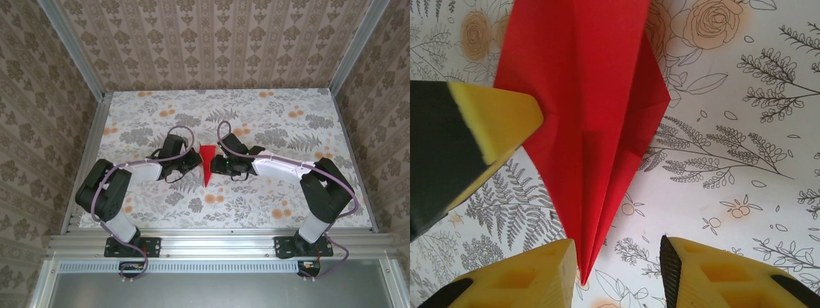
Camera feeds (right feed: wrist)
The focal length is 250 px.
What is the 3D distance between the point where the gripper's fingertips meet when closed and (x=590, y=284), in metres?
0.107

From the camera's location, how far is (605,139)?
0.420ft

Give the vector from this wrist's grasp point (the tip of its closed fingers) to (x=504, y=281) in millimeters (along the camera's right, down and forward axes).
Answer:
(-32, -1, -26)

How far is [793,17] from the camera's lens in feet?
0.364

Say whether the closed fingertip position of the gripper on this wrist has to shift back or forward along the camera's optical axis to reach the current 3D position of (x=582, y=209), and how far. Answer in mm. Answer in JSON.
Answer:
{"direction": "forward", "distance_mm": 47}

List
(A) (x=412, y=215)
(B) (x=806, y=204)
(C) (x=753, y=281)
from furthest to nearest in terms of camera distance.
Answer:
(B) (x=806, y=204)
(A) (x=412, y=215)
(C) (x=753, y=281)

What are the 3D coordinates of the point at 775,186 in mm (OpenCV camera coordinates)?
(78, 16, 121)

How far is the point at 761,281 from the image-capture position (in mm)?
59

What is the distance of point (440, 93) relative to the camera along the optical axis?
94 mm

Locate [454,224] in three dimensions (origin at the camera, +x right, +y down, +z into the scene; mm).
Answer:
(-166, 72, 252)

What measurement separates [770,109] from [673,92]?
0.048m

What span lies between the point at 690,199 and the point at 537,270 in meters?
0.097

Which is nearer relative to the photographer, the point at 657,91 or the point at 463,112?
the point at 463,112

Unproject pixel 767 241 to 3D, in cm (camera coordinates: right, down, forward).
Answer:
(7.6, 4.5, 12.6)

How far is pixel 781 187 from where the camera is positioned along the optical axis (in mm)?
120

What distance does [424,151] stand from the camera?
0.092m

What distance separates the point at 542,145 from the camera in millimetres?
131

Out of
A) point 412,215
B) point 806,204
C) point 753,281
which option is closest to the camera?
point 753,281

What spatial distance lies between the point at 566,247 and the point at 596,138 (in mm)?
63

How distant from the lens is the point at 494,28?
19.6 centimetres

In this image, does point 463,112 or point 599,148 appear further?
point 599,148

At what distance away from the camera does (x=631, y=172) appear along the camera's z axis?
0.145m

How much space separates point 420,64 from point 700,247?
0.304 metres

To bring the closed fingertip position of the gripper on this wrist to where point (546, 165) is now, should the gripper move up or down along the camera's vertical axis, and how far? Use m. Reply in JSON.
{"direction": "up", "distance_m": 0.030}

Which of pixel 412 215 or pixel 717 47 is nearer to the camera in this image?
pixel 412 215
